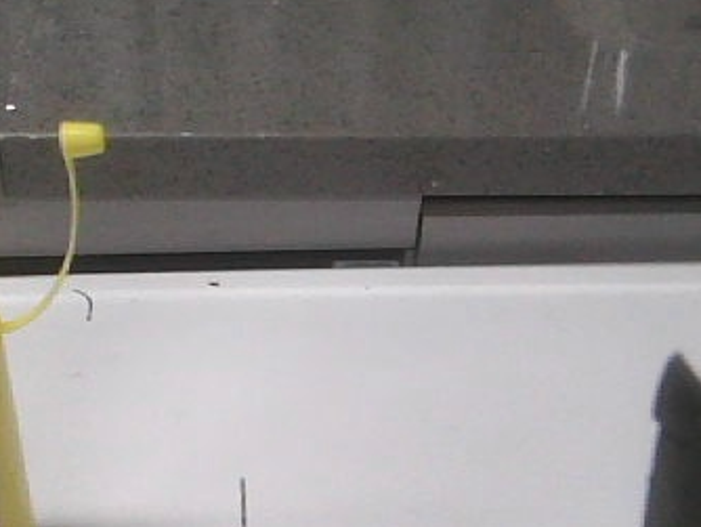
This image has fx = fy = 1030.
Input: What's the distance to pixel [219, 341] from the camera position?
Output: 54.1 centimeters
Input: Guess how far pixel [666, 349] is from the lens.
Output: 56.1 centimeters
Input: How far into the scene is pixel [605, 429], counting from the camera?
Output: 51.4 centimeters
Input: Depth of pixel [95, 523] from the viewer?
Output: 45.0 centimeters
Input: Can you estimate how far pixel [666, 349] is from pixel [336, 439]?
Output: 18.8 centimeters
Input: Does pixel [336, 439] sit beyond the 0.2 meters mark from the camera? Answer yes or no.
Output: yes
